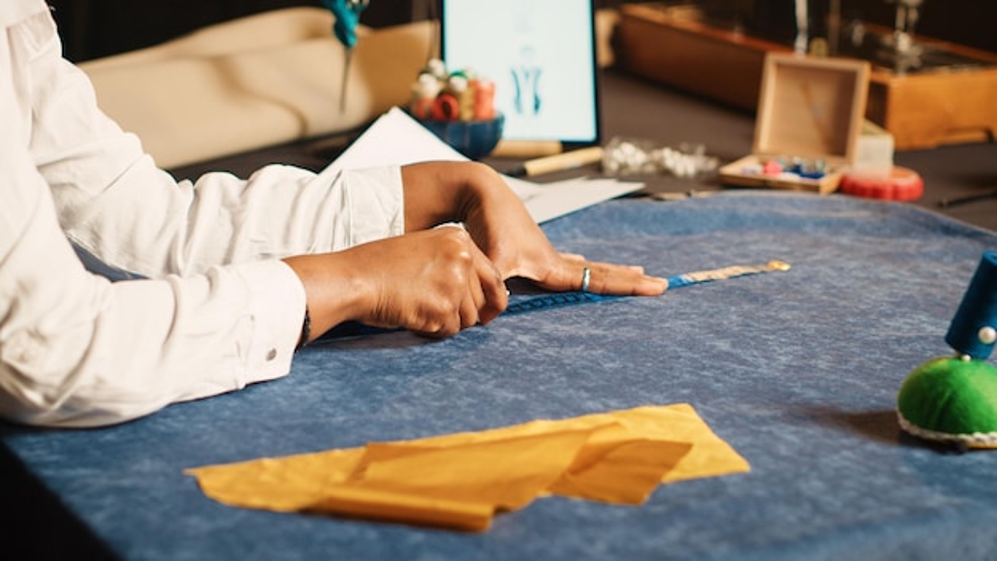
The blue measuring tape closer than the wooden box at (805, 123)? yes
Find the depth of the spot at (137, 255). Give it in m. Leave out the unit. 1.67
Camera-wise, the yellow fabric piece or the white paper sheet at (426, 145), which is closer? yellow fabric piece
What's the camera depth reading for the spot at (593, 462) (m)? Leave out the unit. 1.44
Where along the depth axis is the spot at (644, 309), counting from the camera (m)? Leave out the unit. 1.74
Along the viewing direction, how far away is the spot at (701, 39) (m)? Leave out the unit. 2.70
